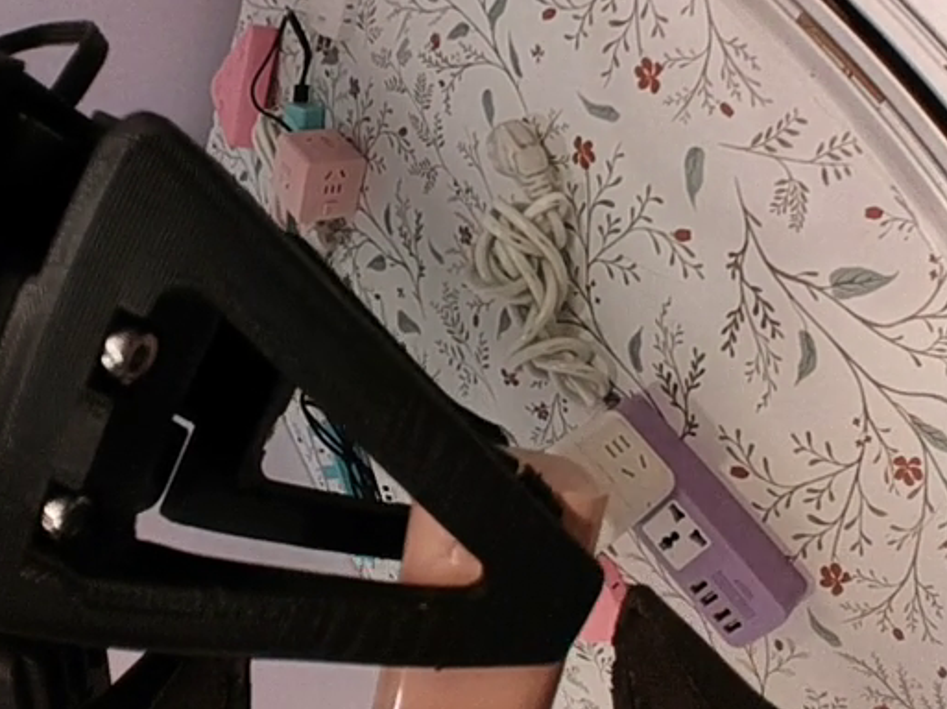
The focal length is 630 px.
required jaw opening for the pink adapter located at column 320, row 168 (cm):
8
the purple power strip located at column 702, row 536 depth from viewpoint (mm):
298
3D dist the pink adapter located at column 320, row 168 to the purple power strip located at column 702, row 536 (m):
0.39
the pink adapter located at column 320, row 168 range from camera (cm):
50
